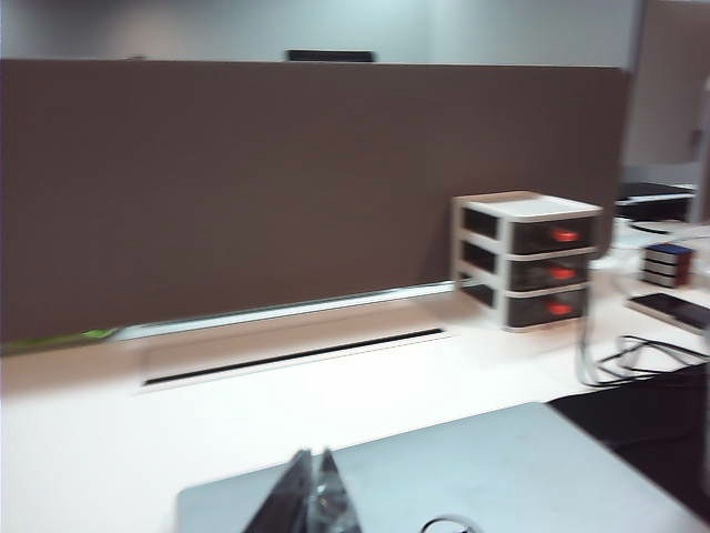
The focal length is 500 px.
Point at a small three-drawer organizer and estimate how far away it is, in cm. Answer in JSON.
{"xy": [527, 258], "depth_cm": 63.5}
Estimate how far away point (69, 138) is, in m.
0.567
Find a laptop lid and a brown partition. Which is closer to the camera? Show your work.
Laptop lid: pixel (531, 468), depth ≈ 38.1 cm
Brown partition: pixel (277, 189), depth ≈ 66.4 cm
Comparison: 38.1 < 66.4
Closer to the camera: laptop lid
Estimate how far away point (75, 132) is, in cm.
56.8
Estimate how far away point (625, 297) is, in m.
0.781
